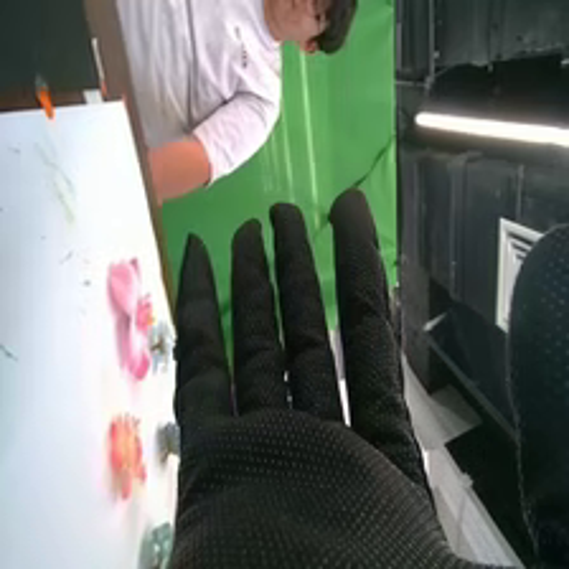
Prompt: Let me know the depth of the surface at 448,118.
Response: 7.0 feet

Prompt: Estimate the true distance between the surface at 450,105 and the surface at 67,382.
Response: 8.9 feet

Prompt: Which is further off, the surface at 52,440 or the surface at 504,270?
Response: the surface at 504,270

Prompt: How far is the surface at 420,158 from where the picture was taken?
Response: 8.3 feet

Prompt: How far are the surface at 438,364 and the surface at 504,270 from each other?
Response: 4.9 feet

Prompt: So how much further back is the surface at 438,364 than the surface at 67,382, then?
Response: 10.0 feet

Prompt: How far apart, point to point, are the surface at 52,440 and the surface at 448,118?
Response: 8.1 feet

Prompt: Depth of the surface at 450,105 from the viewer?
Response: 7.5 feet

